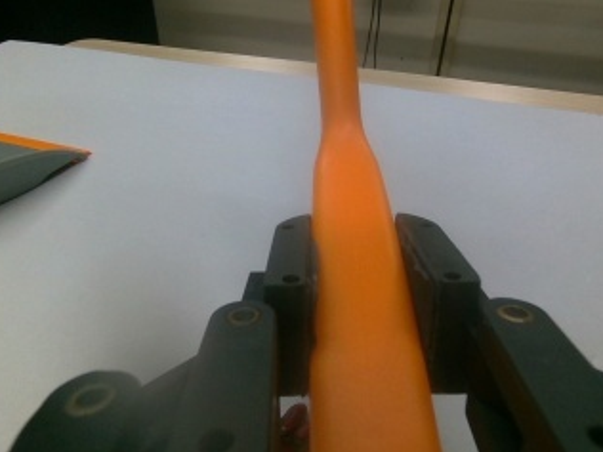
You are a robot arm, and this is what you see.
Now find how far the handle at (352, 187) is from the spot at (231, 155). Use inches. Return JSON. Answer: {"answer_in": 7.2}
I'd like the distance from the camera to the spot at (521, 391). Use inches. Return JSON. Answer: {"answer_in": 2.1}
Depth to the spot at (258, 48), please. Use inches. Return JSON. Answer: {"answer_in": 56.9}
what is distance of the handle at (352, 187) to the camera
Use inches. Return JSON. Answer: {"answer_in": 4.0}
Next: the spot at (109, 313) or the spot at (231, 155), which is closer to the camera? Return JSON. Answer: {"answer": "spot at (109, 313)"}
